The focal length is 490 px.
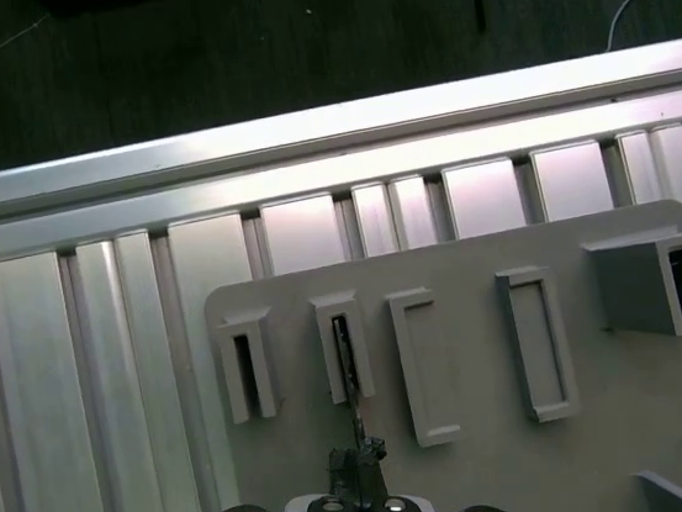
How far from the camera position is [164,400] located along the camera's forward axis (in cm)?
19.8

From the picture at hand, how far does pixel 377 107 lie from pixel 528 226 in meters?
0.080

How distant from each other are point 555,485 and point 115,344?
0.190m

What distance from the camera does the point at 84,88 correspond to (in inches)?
40.10

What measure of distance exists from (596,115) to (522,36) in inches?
39.79

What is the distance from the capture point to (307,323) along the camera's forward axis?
197 millimetres

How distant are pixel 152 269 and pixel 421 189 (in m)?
0.119

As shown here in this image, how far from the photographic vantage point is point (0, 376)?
7.66 inches

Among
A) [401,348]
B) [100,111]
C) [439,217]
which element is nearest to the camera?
[401,348]

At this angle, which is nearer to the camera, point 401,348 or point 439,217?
point 401,348

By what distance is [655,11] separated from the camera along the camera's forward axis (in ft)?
3.671

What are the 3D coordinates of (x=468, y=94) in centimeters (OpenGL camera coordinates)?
(5.5, 7.0, -21.4)

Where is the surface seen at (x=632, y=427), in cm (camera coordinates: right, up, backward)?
(11.9, -7.0, -20.2)

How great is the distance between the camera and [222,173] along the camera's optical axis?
0.209 metres

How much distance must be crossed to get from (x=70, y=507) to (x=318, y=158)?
17.9cm

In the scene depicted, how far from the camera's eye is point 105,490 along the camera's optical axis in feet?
0.640

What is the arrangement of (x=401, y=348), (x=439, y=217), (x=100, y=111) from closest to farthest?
(x=401, y=348)
(x=439, y=217)
(x=100, y=111)

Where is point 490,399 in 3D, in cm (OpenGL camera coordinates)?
(6.0, -5.8, -19.9)

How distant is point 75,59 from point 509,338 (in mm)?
1136

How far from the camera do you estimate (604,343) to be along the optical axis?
20.4cm

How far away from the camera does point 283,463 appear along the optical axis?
194mm

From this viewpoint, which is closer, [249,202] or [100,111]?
[249,202]

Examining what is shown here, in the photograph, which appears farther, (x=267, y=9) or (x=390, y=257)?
(x=267, y=9)
